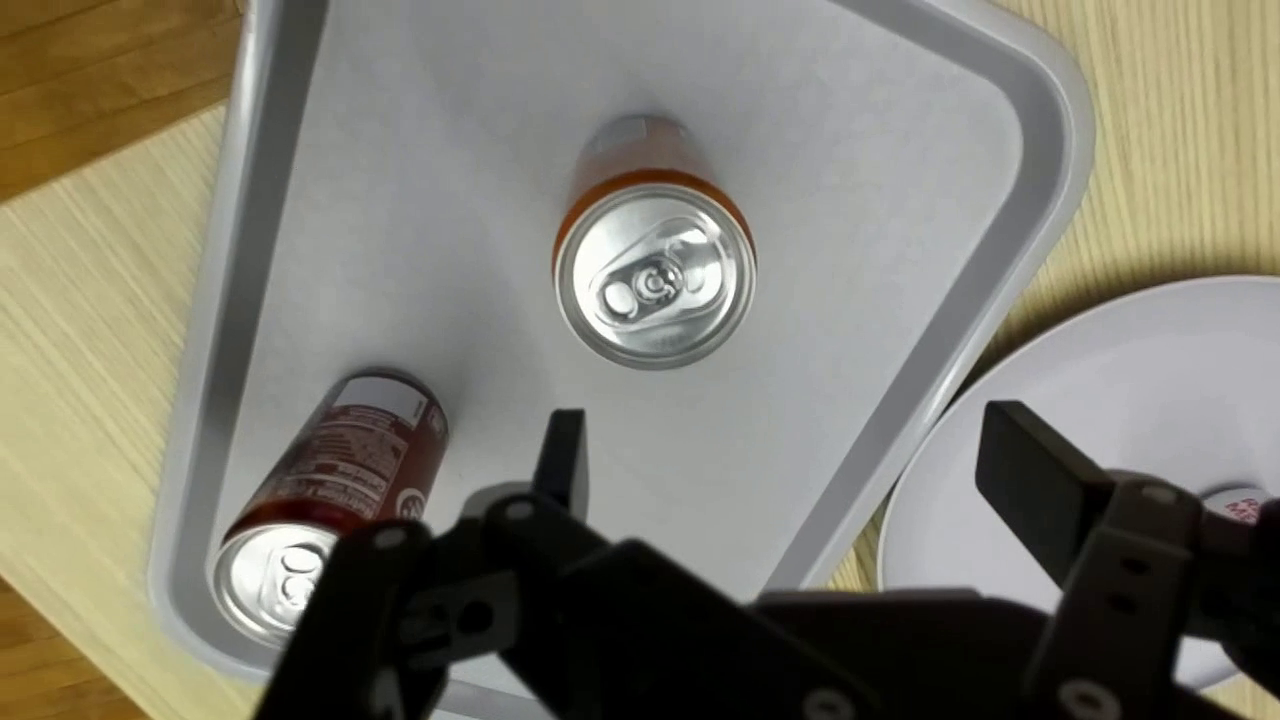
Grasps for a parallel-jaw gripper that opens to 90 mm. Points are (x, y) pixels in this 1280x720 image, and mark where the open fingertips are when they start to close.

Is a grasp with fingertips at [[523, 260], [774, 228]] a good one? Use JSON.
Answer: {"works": true}

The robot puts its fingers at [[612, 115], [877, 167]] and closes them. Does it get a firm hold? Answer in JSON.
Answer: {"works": false, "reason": "slips"}

